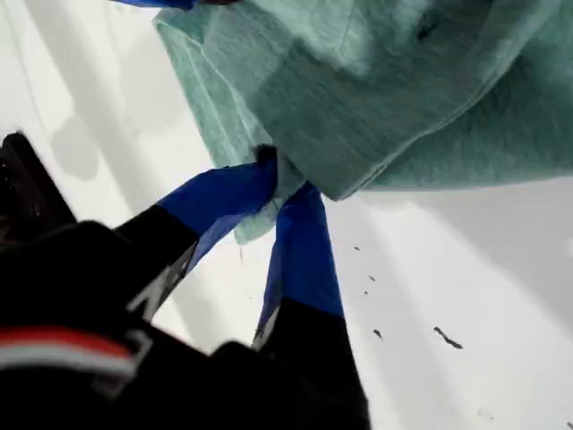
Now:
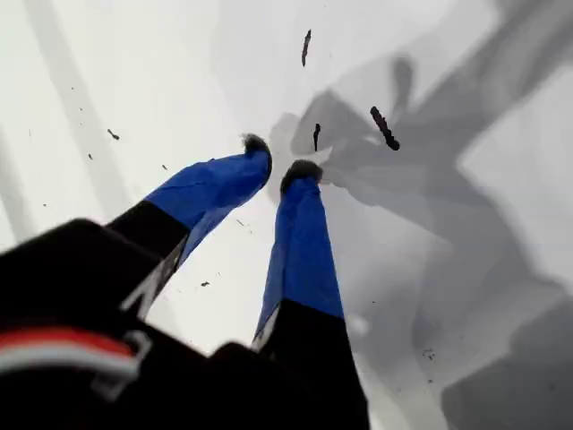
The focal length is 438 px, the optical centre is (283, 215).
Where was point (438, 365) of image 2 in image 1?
out of view
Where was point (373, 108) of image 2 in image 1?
out of view
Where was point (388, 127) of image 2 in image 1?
out of view
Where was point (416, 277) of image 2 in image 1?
out of view
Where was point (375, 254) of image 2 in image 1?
out of view
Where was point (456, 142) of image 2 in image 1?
out of view
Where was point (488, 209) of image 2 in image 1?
out of view
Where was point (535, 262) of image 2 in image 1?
out of view
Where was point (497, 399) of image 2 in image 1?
out of view
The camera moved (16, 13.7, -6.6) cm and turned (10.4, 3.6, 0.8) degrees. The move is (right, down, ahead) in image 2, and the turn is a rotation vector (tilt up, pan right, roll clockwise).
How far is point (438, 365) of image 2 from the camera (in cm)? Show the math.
In image 1: out of view, so can't triangulate
Depth by eye ≈ 16.5 cm
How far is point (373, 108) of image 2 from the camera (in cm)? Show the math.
In image 1: out of view, so can't triangulate
Depth by eye ≈ 14.7 cm
